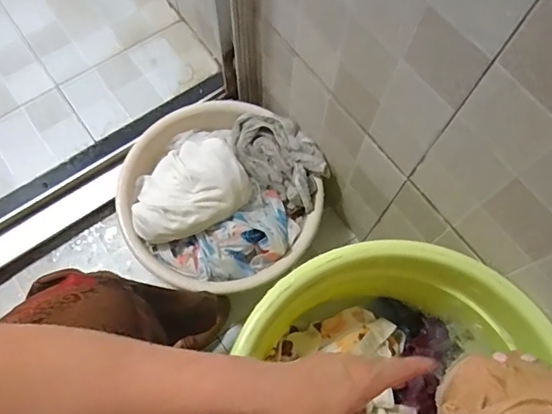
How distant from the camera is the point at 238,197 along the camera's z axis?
70.5 centimetres

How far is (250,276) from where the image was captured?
71.7 cm

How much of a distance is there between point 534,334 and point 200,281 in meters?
0.445

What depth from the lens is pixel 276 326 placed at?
53.4cm

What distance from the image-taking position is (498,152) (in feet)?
1.359

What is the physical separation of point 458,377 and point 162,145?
58.5 centimetres

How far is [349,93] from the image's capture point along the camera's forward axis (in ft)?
1.900

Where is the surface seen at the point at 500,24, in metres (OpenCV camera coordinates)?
(0.161, -0.131, 0.337)

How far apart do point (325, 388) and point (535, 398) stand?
14.2cm

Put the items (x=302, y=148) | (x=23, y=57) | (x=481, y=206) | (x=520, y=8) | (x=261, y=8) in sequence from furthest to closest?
(x=23, y=57)
(x=302, y=148)
(x=261, y=8)
(x=481, y=206)
(x=520, y=8)

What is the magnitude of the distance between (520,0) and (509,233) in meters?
0.234

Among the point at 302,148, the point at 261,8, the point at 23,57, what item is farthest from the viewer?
the point at 23,57

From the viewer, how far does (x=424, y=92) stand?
0.452 metres

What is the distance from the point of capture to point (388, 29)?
17.47 inches

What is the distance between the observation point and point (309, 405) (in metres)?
0.325

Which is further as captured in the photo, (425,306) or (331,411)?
(425,306)

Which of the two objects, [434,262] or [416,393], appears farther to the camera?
[416,393]

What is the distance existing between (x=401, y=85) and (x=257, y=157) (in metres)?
0.337

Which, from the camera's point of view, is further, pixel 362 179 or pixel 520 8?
pixel 362 179

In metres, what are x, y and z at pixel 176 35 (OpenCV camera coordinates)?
(-0.210, -0.360, 0.983)

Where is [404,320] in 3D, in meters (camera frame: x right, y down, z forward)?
(0.169, 0.150, 0.618)

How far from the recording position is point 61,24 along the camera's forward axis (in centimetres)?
98.1

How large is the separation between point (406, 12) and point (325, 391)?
0.322 meters
